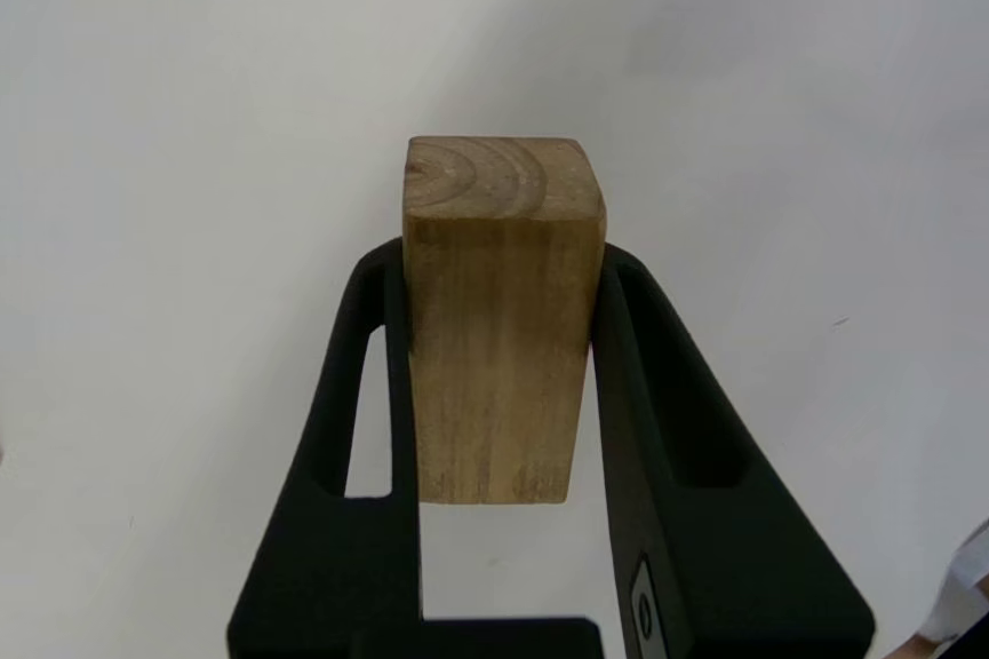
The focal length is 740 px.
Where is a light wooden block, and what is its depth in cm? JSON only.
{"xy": [502, 193], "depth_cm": 10.6}
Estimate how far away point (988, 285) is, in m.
0.24
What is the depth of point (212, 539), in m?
0.31
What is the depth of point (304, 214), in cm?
24.8
